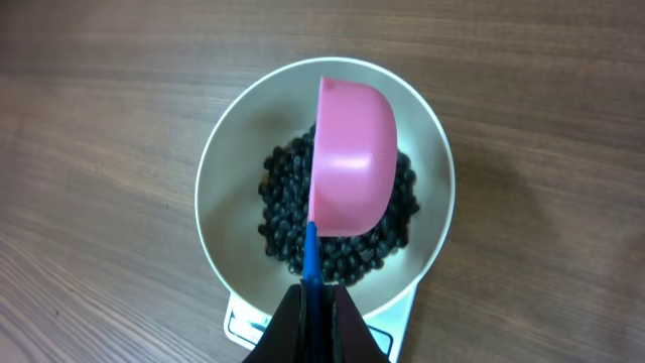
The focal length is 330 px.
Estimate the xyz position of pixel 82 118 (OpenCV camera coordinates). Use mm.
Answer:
(-322, -85, 440)

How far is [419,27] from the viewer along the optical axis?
0.30m

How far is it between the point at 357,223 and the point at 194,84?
327mm

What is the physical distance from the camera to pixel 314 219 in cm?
13.0

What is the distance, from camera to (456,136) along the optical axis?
0.28 metres

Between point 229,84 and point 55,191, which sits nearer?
point 229,84

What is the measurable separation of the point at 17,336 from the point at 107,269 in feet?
0.54

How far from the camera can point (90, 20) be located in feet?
1.55

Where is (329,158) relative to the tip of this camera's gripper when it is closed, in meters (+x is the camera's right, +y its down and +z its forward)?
(0.004, -0.043, 0.030)

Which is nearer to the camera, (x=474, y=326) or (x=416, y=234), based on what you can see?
(x=416, y=234)

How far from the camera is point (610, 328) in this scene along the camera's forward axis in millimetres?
221

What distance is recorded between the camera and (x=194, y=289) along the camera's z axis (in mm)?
333

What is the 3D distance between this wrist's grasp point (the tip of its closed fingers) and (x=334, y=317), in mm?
22

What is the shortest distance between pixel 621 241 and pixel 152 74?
49.3 cm

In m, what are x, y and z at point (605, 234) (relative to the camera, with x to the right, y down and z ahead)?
(0.204, 0.038, 0.230)

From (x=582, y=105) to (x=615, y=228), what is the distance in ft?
0.31

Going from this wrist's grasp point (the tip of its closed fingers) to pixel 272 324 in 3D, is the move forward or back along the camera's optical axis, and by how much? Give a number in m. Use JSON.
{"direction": "back", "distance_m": 0.026}

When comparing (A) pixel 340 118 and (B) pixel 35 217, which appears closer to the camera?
(A) pixel 340 118

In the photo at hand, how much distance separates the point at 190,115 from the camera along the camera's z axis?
1.237 ft

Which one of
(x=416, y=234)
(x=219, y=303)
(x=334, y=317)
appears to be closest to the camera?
(x=334, y=317)

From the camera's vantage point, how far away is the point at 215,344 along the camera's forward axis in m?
0.32

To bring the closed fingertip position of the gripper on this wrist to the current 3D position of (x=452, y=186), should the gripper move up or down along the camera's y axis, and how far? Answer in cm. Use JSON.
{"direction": "up", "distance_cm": 3.2}

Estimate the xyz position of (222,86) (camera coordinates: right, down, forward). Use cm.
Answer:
(-11.0, -10.7, 37.0)

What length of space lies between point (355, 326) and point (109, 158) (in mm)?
439

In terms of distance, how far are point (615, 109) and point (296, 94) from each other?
0.24 meters

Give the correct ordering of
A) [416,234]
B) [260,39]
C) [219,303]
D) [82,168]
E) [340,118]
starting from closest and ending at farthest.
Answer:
[340,118]
[416,234]
[219,303]
[260,39]
[82,168]

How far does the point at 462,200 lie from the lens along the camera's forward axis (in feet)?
0.87
